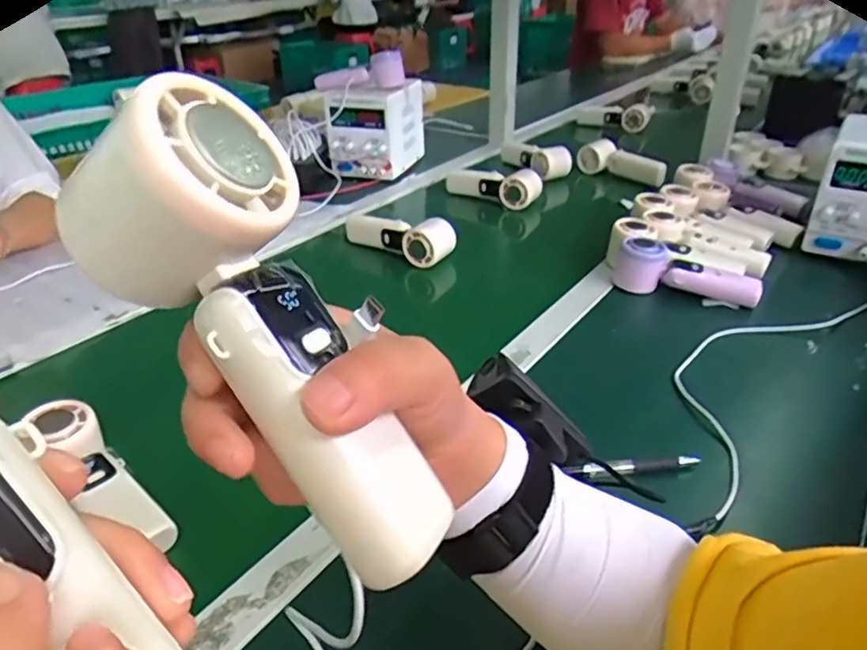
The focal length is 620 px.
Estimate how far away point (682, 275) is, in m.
0.74
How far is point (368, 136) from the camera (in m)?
1.16
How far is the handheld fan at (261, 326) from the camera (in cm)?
19.7
